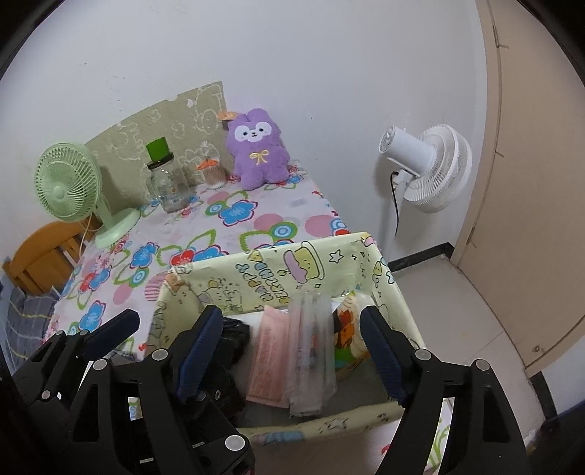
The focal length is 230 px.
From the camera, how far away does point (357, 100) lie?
0.553m

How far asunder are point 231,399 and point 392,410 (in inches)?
4.99

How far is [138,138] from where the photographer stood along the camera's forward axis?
481mm

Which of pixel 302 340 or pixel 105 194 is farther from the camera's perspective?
pixel 105 194

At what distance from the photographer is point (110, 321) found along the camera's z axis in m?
0.113

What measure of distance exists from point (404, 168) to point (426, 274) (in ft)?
2.657

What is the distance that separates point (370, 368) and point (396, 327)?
0.232 feet

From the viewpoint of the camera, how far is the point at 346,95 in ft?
1.770

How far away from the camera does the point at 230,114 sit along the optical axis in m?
0.507

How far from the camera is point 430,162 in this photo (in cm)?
50.9

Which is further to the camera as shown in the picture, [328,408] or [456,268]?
[456,268]

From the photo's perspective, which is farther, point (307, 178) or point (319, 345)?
point (307, 178)

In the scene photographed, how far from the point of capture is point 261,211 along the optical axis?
1.438ft

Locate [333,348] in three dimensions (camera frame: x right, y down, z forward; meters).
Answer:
(0.034, 0.079, 0.167)

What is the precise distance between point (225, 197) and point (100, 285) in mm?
361

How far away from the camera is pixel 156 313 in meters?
0.161

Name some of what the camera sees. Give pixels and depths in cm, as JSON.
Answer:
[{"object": "box", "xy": [388, 281], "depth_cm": 15.5}, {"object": "printed pack", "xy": [347, 329], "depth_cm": 16.1}, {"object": "pink cloth", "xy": [270, 351], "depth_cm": 18.4}, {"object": "worktop", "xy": [255, 219], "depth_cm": 42.1}]

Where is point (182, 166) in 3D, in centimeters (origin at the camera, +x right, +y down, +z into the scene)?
(-31.7, -24.8, 57.8)
